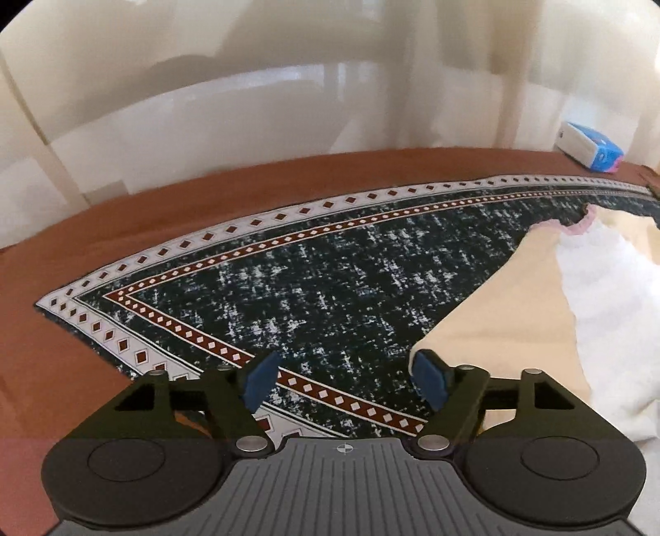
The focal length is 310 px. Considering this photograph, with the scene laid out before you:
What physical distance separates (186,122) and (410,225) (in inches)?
10.34

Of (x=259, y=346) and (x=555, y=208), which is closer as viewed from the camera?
(x=259, y=346)

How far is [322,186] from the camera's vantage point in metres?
0.32

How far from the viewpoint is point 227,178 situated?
0.33 meters

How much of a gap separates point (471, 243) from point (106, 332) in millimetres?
333

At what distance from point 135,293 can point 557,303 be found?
36.1 centimetres

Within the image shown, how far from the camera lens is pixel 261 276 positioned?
23.8cm

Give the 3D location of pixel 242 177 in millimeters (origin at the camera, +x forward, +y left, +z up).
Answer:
(330, 111, 115)

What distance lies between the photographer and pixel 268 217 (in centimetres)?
28.1

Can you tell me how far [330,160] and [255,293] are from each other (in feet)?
0.68

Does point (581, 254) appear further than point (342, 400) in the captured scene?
Yes

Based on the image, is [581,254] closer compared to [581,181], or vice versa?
[581,254]

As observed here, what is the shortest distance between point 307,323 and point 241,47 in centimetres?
26.8

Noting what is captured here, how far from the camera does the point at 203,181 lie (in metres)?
0.33

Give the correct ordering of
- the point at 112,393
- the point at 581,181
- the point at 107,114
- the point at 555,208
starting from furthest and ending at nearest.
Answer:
the point at 581,181 → the point at 555,208 → the point at 107,114 → the point at 112,393

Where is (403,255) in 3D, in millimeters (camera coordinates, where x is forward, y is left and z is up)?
(254, -55, 18)

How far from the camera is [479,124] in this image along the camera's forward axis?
37.7 centimetres

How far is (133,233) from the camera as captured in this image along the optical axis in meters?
0.28

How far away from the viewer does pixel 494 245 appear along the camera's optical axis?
0.27m

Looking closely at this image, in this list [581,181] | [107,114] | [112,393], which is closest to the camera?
[112,393]

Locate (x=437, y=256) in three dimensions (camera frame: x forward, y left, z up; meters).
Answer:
(0.254, -0.085, 0.017)

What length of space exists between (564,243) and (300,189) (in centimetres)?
28.6

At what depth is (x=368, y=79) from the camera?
11.62 inches
